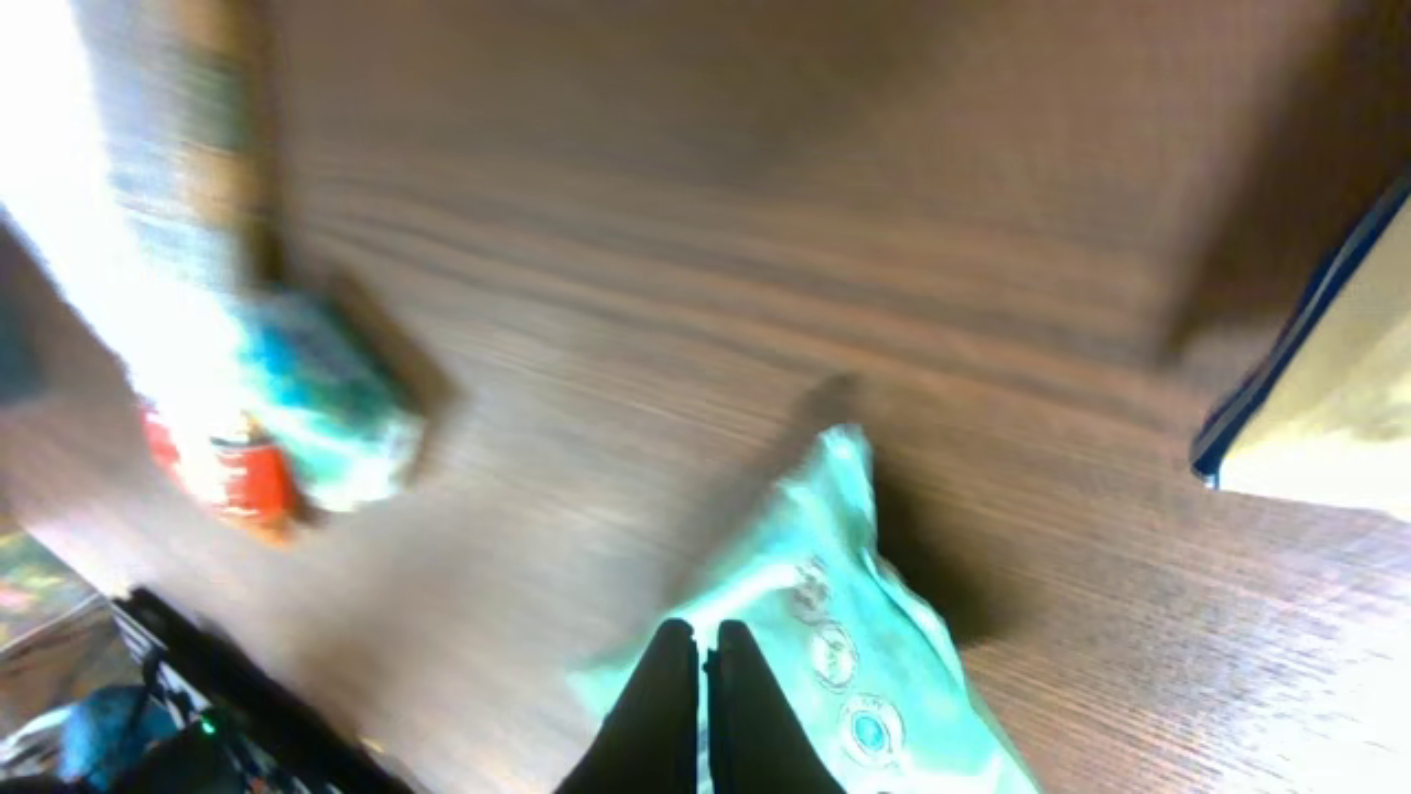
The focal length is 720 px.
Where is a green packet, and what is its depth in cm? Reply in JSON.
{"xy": [320, 395], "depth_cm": 25.1}
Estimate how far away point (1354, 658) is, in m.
0.13
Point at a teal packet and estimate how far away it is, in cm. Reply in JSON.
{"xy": [905, 731], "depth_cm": 14.0}
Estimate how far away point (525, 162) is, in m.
0.20
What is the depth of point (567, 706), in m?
0.28
